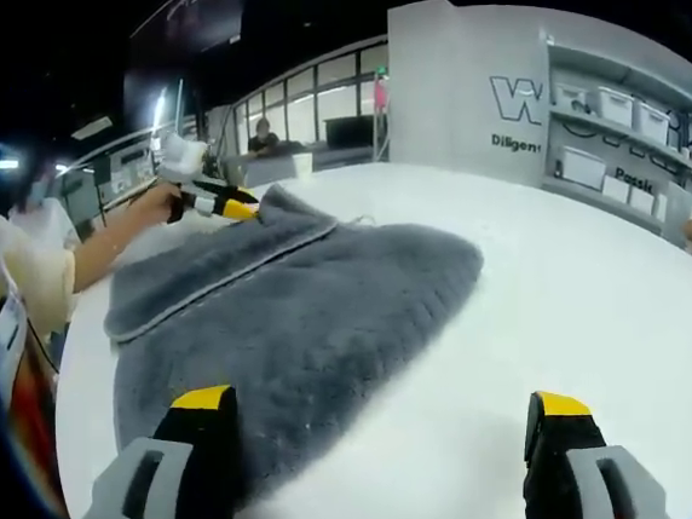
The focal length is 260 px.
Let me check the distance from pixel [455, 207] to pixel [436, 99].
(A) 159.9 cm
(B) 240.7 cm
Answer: B
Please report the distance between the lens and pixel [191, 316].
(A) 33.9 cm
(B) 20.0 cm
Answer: B
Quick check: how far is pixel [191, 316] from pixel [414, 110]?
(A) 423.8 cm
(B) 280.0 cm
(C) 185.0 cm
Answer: B
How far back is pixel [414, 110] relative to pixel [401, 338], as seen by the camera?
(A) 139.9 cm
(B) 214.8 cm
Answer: B
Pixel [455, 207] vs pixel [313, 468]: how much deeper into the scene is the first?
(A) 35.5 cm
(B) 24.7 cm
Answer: A
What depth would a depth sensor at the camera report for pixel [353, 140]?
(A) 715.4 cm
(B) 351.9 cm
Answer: B
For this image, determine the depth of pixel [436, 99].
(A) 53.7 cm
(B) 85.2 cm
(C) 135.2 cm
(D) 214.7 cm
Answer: D
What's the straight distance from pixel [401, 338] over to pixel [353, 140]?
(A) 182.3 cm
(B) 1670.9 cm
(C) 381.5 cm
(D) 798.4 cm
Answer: C
